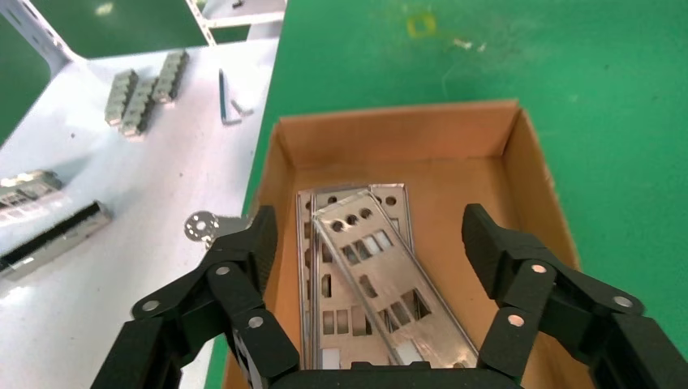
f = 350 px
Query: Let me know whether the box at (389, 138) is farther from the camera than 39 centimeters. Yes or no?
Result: No.
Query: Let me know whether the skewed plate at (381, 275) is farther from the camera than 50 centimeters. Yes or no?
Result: No.
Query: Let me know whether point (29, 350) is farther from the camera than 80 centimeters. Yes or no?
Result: No.
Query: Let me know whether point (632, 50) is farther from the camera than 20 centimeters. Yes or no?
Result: Yes.
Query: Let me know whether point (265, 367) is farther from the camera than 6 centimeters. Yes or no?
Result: Yes.
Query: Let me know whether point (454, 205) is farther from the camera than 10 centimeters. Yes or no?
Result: Yes.
